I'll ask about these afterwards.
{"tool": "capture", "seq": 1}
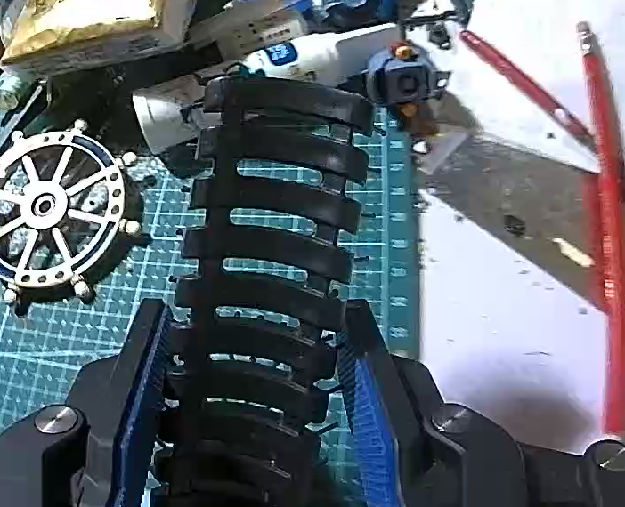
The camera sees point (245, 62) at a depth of 7.4 inches.
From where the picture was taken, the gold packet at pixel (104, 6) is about 6.6 inches away.
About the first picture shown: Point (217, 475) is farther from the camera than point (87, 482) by 1.0 inches.
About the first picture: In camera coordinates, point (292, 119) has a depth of 3.8 inches.
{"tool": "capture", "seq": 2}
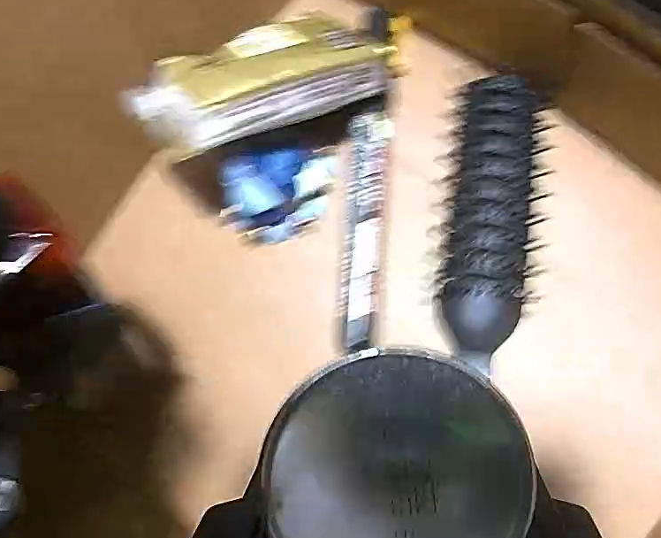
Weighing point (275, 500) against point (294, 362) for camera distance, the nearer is point (275, 500).
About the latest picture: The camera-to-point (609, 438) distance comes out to 6.6 inches.
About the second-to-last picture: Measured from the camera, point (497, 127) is 7.7 inches away.
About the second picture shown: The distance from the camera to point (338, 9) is 8.7 inches.
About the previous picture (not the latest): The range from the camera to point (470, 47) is 8.4 inches.
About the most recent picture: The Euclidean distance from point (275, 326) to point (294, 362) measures 0.6 inches.
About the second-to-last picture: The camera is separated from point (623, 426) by 5.6 inches.
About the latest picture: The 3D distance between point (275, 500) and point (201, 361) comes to 5.1 inches.
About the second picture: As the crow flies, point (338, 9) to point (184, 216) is 4.4 inches.
